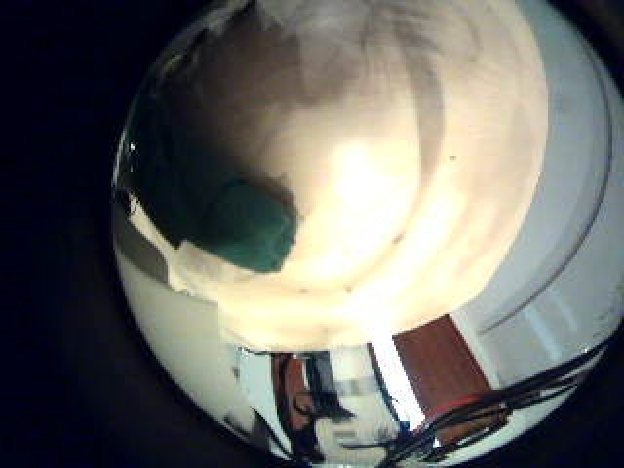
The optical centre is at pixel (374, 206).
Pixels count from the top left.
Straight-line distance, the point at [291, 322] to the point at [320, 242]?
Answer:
12.8 cm.
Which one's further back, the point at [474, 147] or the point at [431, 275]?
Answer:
The point at [431, 275].
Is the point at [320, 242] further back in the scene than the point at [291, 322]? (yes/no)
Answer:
No.
